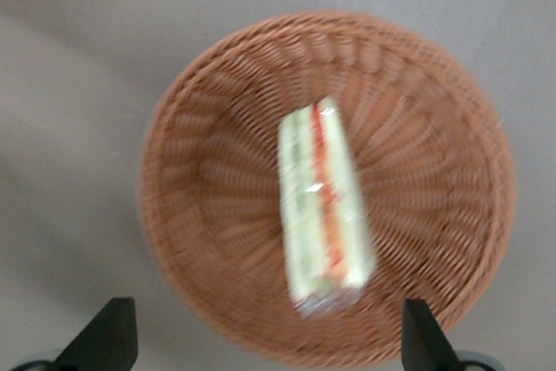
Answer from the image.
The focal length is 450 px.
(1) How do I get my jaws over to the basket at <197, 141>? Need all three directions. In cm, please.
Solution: 7.9 centimeters left, 3.0 centimeters up, 23.1 centimeters forward
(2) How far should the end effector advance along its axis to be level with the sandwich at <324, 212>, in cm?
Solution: 14.0 centimeters
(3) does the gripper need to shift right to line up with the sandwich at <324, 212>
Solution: yes
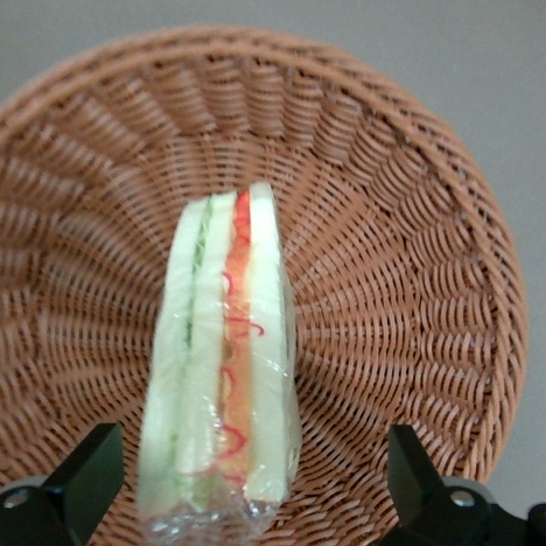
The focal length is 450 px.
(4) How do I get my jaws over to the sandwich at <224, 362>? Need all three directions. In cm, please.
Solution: 1.2 centimeters left, 2.6 centimeters up, 0.1 centimeters forward
